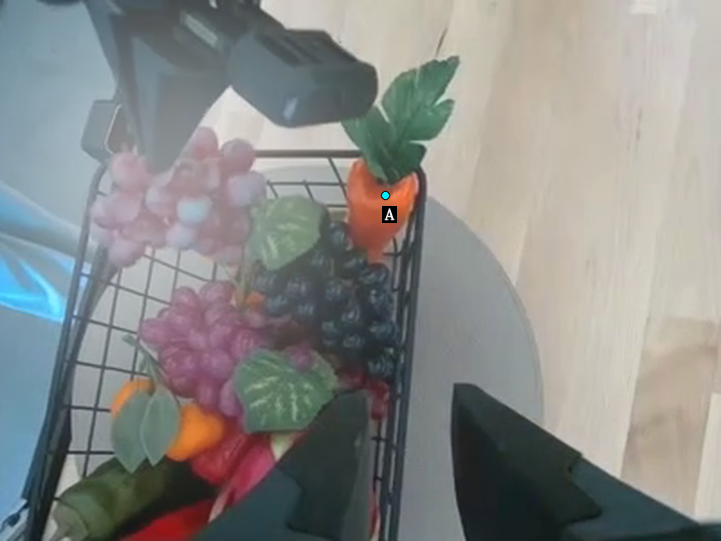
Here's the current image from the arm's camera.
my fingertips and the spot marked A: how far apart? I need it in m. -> 0.239m
